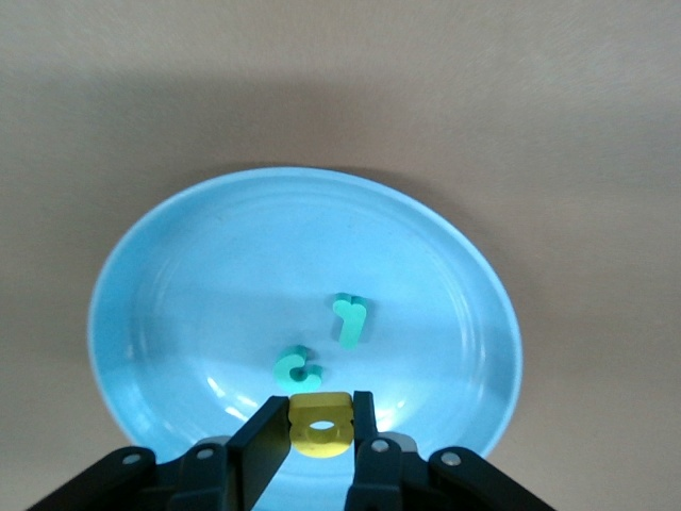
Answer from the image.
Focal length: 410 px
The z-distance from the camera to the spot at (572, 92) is 16 cm.
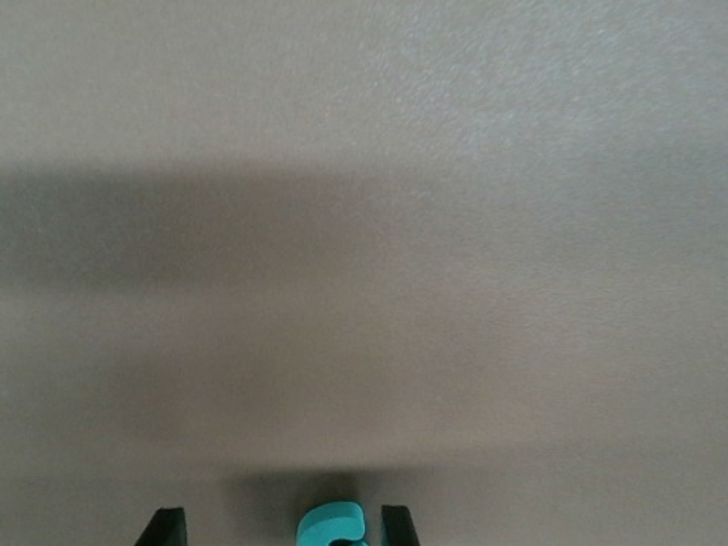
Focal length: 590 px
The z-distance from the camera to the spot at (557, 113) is 15 cm.
